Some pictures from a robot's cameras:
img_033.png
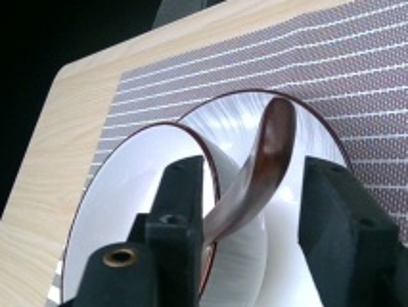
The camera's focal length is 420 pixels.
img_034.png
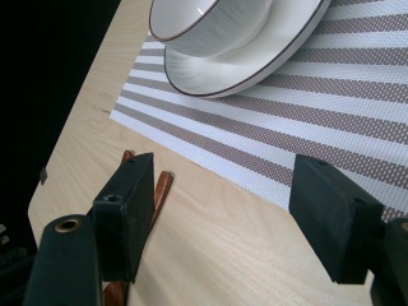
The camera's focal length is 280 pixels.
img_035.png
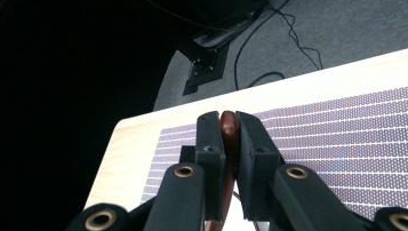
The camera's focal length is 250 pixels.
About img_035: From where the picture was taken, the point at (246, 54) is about 1409 mm away.
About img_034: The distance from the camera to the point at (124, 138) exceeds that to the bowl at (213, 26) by 175 mm.
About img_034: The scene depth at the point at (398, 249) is 61 mm.
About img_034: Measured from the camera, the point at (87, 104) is 514 mm away.
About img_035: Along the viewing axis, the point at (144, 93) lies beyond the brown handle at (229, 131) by 1327 mm.
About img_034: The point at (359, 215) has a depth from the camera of 70 mm.
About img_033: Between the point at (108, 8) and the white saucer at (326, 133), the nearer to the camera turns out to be the white saucer at (326, 133).
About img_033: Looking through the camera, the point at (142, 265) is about 67 mm away.
